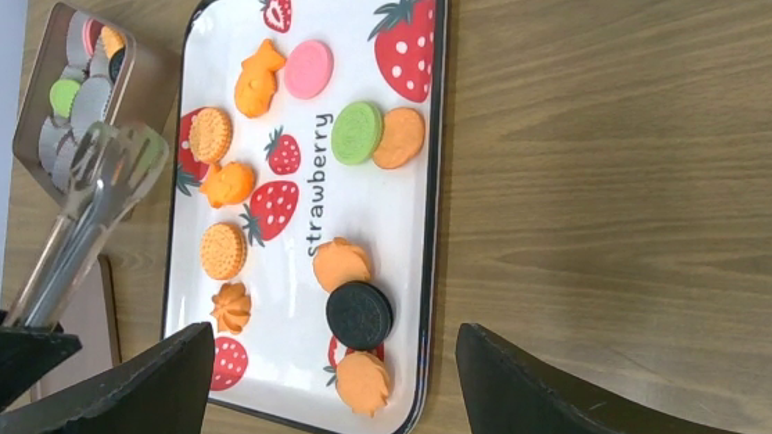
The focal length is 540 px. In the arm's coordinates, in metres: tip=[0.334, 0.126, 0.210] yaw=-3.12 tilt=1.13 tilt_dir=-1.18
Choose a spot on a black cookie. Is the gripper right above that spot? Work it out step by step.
Black cookie: at (358, 314)
Going straight down, the gripper lands at: (547, 310)
Gap right in the image ≈ -0.113 m
Gap up in the image ≈ -0.001 m
Image right, in the arm's axes = (cos(yaw), sin(yaw)) = (cos(-3.12), sin(-3.12)) = (-1.000, -0.022)
Image up, in the arm's axes = (-sin(yaw), cos(yaw)) = (0.022, -1.000)
Move = gap right * image right + gap up * image up = -0.113 * (-1.000, -0.022) + (-0.001) * (0.022, -1.000) = (0.113, 0.003) m
Goal = tip + move = (0.334, 0.126) + (0.113, 0.003) = (0.447, 0.129) m
Distance to move = sqrt(0.113^2 + 0.003^2) = 0.113 m
Lined up (within 0.02 m)? 0.113 >= 0.02, so no
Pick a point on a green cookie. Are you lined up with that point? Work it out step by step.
Green cookie: at (356, 132)
Going straight down, the gripper lands at: (547, 310)
Gap right in the image ≈ -0.117 m
Gap up in the image ≈ 0.124 m
Image right, in the arm's axes = (cos(yaw), sin(yaw)) = (cos(-3.12), sin(-3.12)) = (-1.000, -0.022)
Image up, in the arm's axes = (-sin(yaw), cos(yaw)) = (0.022, -1.000)
Move = gap right * image right + gap up * image up = -0.117 * (-1.000, -0.022) + 0.124 * (0.022, -1.000) = (0.120, -0.121) m
Goal = tip + move = (0.334, 0.126) + (0.120, -0.121) = (0.454, 0.005) m
Distance to move = sqrt(0.120^2 + (-0.121)^2) = 0.170 m
Lined up (within 0.02 m)? 0.170 >= 0.02, so no
